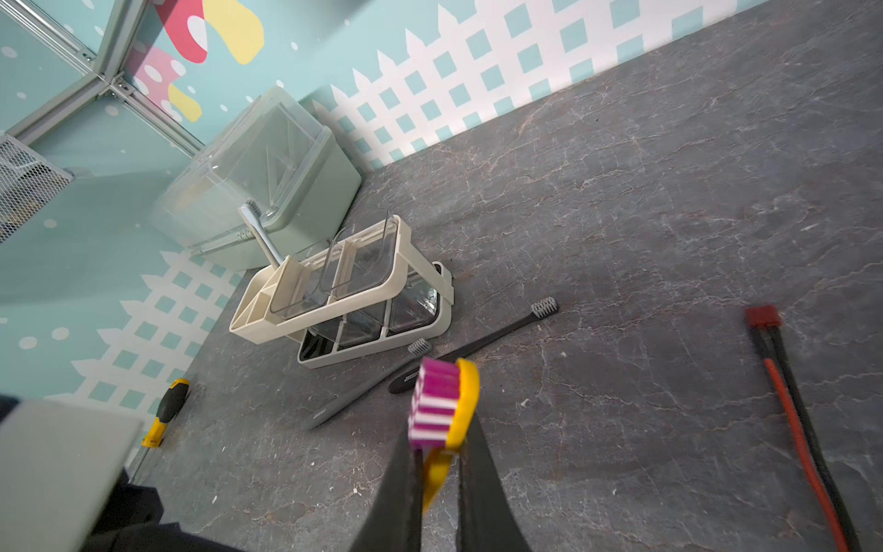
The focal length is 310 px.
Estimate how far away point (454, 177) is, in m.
0.48
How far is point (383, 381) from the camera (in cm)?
33.8
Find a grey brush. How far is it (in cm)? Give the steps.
Location: (249, 211)
Opposite edges: (244, 203), (279, 266)
Span in the image = sqrt((279 - 244)^2 + (266 - 203)^2) = 72 px
Actual span ≈ 7.8 cm
Depth = focal length * actual span / span in the image = 310 * 7.8 / 72 = 33.6 cm
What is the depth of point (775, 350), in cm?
18.0
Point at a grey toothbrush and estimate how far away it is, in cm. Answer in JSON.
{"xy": [317, 418], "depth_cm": 35.4}
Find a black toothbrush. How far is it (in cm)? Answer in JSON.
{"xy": [544, 307], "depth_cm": 26.6}
